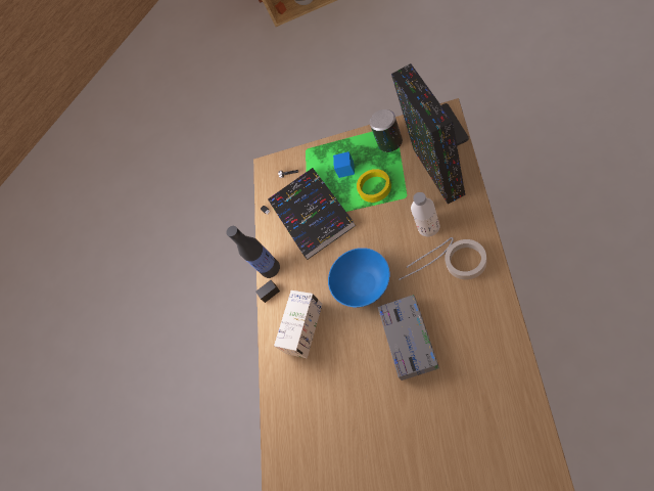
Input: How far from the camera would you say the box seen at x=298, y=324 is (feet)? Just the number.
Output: 4.1
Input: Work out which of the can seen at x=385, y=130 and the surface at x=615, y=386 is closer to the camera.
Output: can seen at x=385, y=130
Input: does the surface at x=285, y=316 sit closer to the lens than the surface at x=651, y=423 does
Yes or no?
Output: Yes
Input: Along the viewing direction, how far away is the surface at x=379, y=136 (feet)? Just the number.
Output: 4.7
